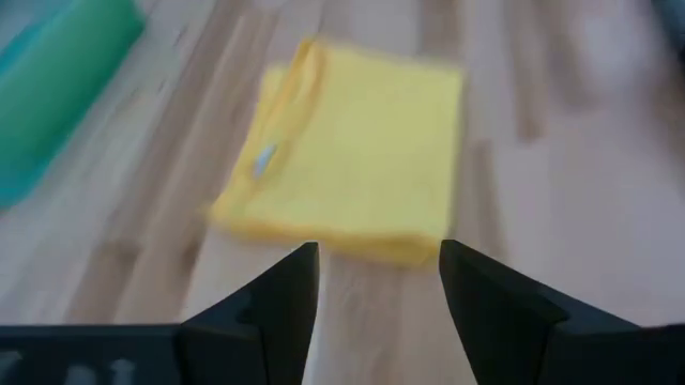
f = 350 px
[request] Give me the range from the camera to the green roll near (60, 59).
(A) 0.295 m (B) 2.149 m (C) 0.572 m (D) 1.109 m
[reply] A
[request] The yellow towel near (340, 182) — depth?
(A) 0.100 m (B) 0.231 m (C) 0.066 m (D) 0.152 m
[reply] B
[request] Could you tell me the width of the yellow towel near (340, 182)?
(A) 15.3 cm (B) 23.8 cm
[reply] A
